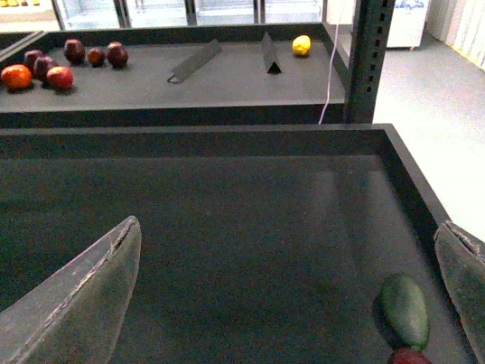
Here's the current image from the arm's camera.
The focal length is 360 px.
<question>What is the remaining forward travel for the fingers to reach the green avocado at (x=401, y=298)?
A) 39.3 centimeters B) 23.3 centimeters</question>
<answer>B)</answer>
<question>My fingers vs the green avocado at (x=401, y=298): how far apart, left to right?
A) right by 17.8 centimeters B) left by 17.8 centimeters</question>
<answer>A)</answer>
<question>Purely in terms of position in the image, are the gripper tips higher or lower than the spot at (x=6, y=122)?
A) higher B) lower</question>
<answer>B)</answer>
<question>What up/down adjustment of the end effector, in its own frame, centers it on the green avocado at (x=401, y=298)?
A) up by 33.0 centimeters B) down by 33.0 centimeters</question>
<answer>B)</answer>
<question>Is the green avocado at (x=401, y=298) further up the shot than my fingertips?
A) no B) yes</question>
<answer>A)</answer>
